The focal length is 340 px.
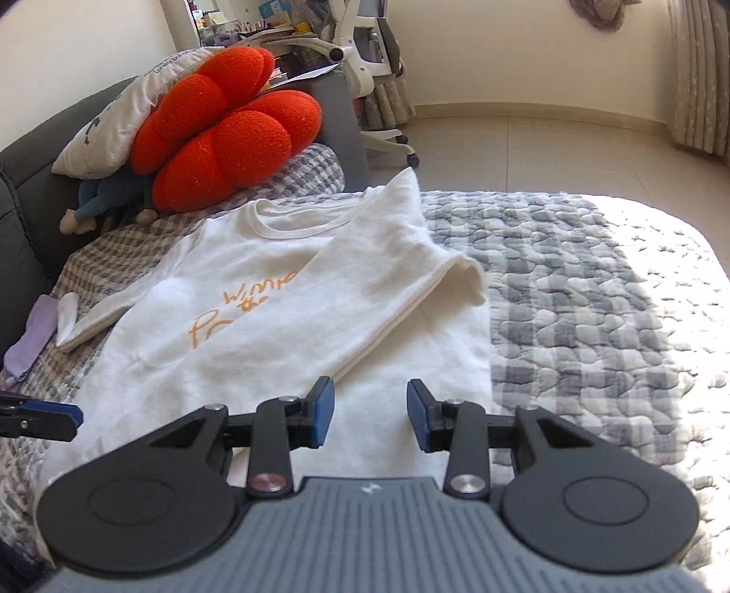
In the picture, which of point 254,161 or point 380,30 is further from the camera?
point 380,30

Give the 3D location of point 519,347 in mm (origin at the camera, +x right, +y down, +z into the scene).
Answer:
(91, 27, 189)

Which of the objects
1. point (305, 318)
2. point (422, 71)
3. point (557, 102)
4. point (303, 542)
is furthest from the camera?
point (422, 71)

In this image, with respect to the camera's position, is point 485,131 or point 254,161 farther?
point 485,131

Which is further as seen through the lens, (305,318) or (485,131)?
(485,131)

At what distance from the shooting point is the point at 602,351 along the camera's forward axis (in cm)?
16.9

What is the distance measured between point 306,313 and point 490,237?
163 millimetres

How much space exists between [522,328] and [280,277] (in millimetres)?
203

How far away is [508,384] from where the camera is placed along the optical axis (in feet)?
0.568

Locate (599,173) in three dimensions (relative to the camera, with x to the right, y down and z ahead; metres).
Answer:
(0.961, -0.538, 1.091)

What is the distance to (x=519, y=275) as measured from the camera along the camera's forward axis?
0.756ft

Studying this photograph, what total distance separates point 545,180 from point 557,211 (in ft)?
3.467

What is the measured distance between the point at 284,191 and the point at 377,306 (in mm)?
423

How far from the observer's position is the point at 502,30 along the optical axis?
135.5 cm

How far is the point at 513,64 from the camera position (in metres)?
1.487

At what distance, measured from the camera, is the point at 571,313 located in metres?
0.195

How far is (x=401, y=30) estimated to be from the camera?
1.561 m

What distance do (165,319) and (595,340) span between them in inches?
14.12

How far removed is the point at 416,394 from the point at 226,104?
621 millimetres

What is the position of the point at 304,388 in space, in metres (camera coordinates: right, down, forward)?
(-0.037, 0.049, 0.190)

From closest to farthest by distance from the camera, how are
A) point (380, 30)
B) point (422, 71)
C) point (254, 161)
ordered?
point (254, 161), point (380, 30), point (422, 71)

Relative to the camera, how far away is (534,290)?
0.217m

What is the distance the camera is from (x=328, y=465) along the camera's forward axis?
0.518 feet
